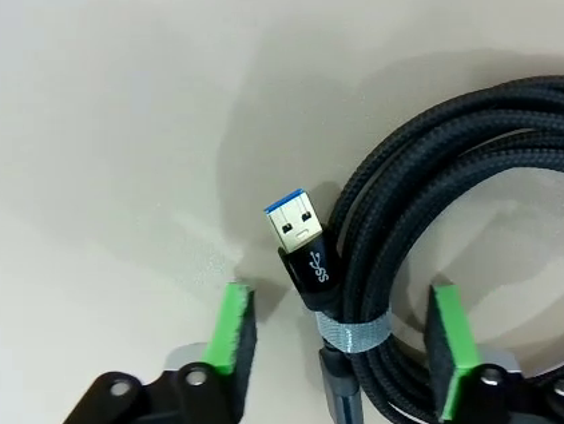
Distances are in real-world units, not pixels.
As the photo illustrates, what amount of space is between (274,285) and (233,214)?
1.09 inches

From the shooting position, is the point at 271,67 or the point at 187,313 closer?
the point at 271,67

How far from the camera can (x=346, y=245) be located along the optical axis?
13.2 centimetres

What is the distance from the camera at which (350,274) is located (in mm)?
129

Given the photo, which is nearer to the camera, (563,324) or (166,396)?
(166,396)

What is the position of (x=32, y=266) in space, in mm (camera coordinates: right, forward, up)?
(-97, 170, -22)

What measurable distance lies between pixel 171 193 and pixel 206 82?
0.04 m

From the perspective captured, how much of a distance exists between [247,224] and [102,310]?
0.07m

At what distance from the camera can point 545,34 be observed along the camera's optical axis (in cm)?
10.7

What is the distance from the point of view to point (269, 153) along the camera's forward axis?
0.14 m

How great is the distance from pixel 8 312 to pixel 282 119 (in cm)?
14.9

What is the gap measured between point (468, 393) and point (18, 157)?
0.15m

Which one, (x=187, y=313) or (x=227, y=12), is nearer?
(x=227, y=12)

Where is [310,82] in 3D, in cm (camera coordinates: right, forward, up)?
(0.7, 12.4, 3.4)

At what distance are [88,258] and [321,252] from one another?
87mm

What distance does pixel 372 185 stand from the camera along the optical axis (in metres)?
0.12

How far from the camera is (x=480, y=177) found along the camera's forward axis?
0.380ft

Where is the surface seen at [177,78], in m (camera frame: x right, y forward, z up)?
(-0.030, 0.129, 0.037)

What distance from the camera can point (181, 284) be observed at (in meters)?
0.16

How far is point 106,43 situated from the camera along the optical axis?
0.13m

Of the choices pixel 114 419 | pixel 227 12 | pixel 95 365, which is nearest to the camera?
pixel 114 419

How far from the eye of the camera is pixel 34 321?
184 millimetres

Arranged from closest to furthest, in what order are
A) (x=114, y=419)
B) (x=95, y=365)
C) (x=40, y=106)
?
1. (x=114, y=419)
2. (x=40, y=106)
3. (x=95, y=365)
